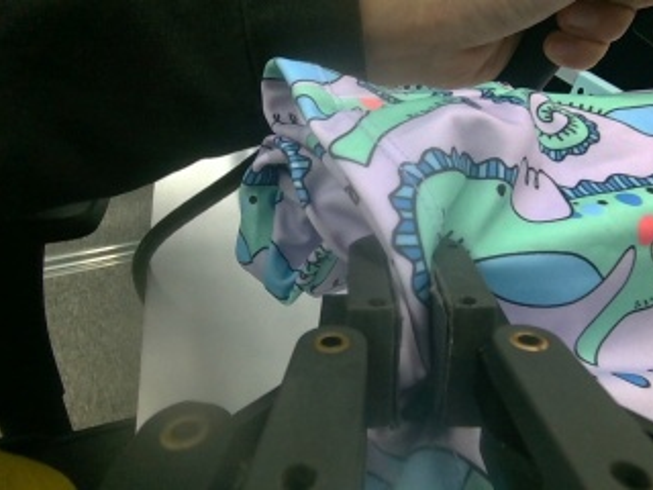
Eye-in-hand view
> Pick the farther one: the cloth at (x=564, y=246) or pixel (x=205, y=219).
Pixel (x=205, y=219).
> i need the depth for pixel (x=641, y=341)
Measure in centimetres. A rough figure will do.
12 cm.
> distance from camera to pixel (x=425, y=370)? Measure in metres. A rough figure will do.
0.09 m.
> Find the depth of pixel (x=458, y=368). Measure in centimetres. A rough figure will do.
8 cm.
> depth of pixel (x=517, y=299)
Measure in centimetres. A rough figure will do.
11 cm.
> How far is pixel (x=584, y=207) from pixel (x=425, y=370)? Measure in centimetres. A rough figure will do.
7 cm.
